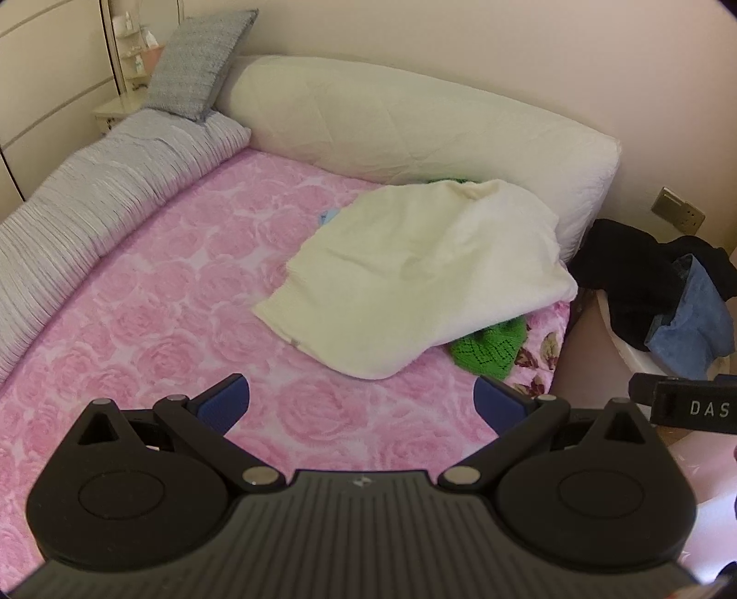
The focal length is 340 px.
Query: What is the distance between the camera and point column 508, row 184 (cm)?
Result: Close to 59.0 cm.
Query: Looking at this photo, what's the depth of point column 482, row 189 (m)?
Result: 0.586 m or so.
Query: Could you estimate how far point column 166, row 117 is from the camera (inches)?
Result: It's about 31.5 in away.
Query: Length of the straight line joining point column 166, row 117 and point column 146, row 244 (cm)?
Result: Estimated: 42.1 cm.
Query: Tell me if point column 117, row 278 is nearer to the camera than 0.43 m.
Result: nope
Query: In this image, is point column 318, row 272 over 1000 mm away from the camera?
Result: nope
